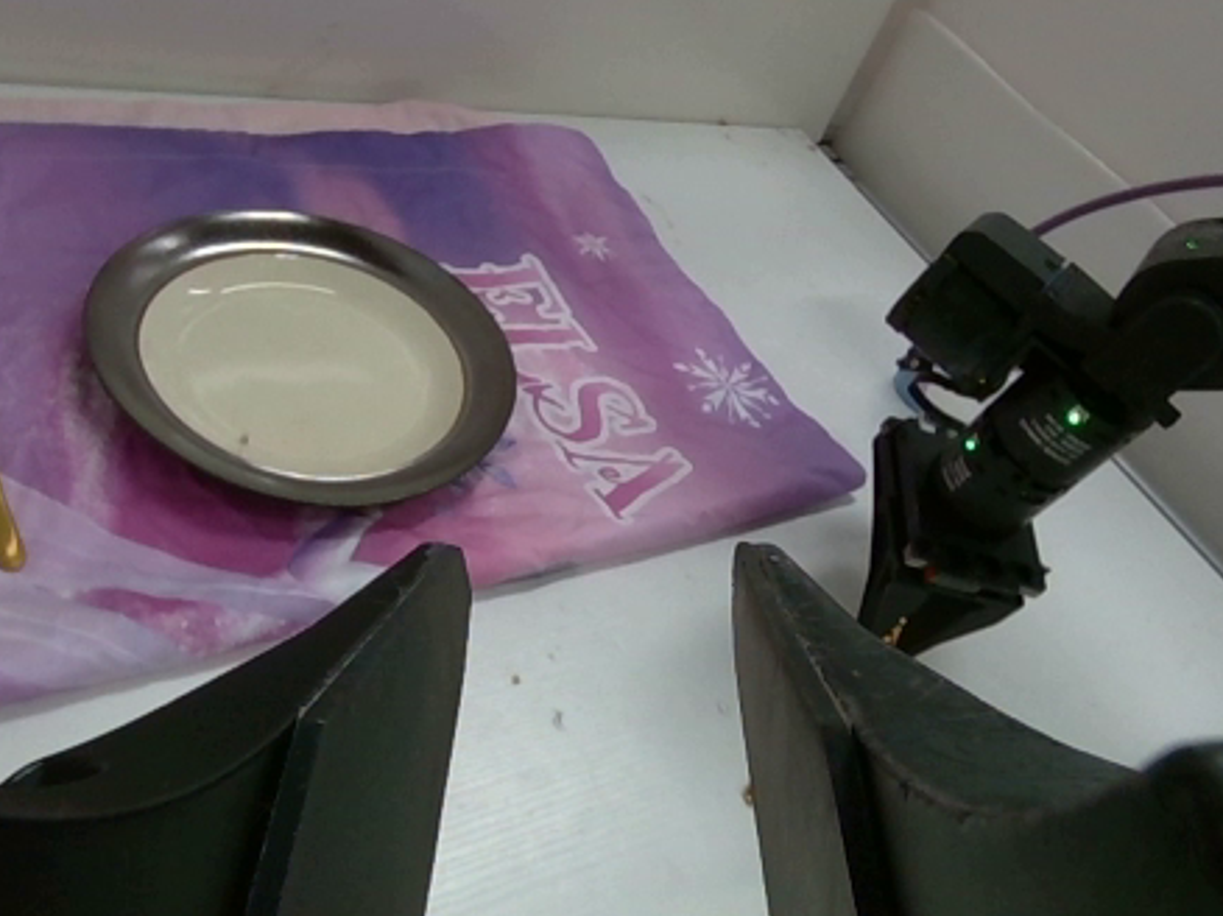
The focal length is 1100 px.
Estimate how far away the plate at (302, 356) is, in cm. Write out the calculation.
Physical span ≈ 21.8 cm
Edges: (94, 287), (504, 424)
Span in the image = √((504 − 94)² + (424 − 287)²) = 432 px
Distance = focal length × physical span / span in the image = 1100 × 21.8 / 432 = 55.5 cm
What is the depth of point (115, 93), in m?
0.716
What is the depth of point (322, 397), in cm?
57.9
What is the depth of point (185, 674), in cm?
45.8
